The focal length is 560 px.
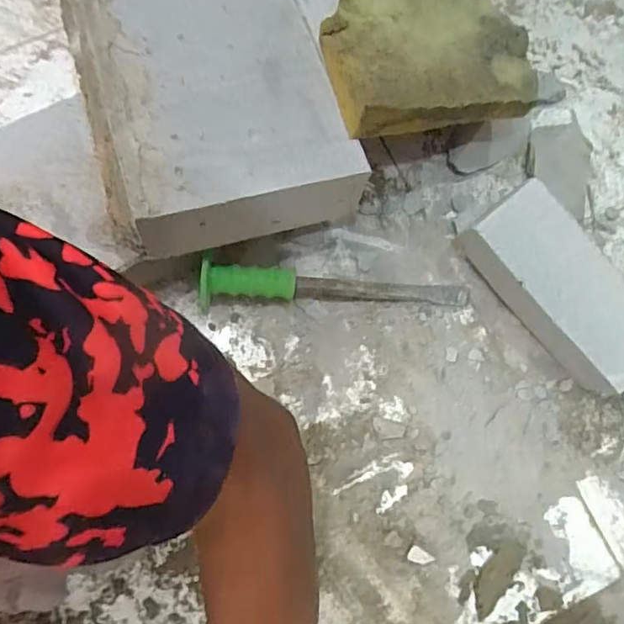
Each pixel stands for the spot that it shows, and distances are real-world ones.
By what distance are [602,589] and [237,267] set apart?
1.529 ft

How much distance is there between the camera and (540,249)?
1.653ft

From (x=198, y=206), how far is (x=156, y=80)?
0.13 m

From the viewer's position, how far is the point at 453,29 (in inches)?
19.79

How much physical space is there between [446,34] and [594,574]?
528 millimetres

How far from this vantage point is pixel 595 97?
2.075ft

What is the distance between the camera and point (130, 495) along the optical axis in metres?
0.20

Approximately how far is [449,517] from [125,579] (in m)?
0.32

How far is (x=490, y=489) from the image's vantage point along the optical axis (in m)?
0.55

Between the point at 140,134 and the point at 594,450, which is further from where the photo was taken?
the point at 594,450

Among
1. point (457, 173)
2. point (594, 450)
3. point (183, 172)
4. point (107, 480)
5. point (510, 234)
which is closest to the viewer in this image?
point (107, 480)

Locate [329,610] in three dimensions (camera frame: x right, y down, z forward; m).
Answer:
(0.016, 0.281, 0.538)

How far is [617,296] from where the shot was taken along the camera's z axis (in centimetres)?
50.6

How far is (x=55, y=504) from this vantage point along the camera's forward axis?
18.5 cm

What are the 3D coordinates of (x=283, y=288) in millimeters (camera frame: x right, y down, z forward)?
(-28, -24, 565)

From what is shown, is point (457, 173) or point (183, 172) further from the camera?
point (457, 173)

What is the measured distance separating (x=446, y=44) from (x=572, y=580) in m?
0.52

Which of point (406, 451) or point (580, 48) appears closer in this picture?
point (406, 451)

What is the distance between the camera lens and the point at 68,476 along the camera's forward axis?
18.5 centimetres

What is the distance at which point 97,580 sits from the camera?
0.55m

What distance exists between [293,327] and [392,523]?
0.22 metres

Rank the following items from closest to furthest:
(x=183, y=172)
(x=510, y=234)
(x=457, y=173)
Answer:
(x=183, y=172) → (x=510, y=234) → (x=457, y=173)

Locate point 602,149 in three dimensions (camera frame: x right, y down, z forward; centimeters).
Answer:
(33.0, -18.5, 62.1)
